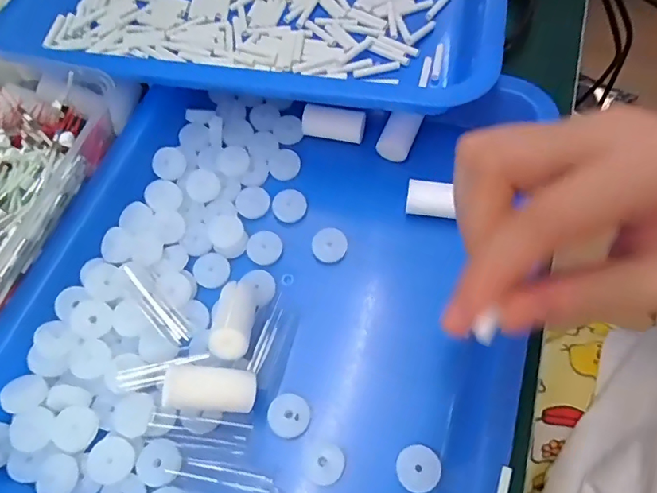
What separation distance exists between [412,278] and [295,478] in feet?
0.41

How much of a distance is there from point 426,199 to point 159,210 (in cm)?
16.4

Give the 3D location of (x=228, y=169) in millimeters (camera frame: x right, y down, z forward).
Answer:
(-65, -50, 321)

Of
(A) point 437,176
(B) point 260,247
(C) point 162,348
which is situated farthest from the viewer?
(A) point 437,176

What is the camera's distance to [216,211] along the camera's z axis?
31.1 cm

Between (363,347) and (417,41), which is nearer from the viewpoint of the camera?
(363,347)

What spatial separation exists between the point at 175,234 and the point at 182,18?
0.17 metres

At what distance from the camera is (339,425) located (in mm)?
252

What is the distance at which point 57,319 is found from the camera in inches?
10.73

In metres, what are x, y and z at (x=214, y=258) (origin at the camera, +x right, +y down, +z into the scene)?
(-0.068, 0.007, 0.297)

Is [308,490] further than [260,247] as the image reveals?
No

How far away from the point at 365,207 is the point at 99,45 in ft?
0.72

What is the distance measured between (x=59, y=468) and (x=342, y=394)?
0.469 ft

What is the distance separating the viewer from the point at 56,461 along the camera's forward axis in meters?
0.24

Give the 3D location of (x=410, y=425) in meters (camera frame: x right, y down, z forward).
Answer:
(0.042, 0.092, 0.254)

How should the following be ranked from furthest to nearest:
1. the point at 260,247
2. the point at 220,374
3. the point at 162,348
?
1. the point at 260,247
2. the point at 162,348
3. the point at 220,374

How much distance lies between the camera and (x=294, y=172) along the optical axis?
0.33 metres

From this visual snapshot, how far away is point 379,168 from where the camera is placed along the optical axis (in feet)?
1.08

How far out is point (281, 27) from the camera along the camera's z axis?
34.5cm

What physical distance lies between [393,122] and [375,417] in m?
0.18

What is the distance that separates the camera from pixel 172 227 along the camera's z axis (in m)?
0.30

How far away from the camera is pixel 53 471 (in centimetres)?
24.1

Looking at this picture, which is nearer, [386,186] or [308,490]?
[308,490]
